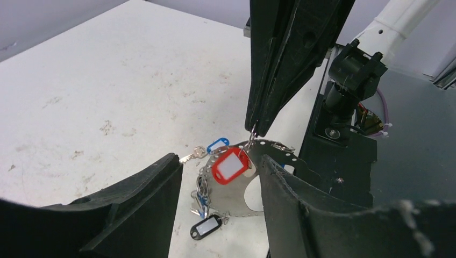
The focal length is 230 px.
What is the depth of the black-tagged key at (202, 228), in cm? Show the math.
True span ≈ 4.9 cm
Edge pixels: (191, 236), (220, 218)
Apparent span = sqrt((220 - 191)^2 + (236 - 218)^2) = 34 px
Distance from the camera = focal length * true span / apparent span = 230 * 4.9 / 34 = 33.1 cm
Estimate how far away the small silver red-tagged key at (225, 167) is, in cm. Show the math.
True span ≈ 3.5 cm
Edge pixels: (213, 176), (246, 153)
Apparent span = sqrt((246 - 213)^2 + (176 - 153)^2) = 40 px
Distance from the camera = focal length * true span / apparent span = 230 * 3.5 / 40 = 20.1 cm
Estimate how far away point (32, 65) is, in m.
0.536
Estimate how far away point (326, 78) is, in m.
0.605
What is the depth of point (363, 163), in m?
0.433
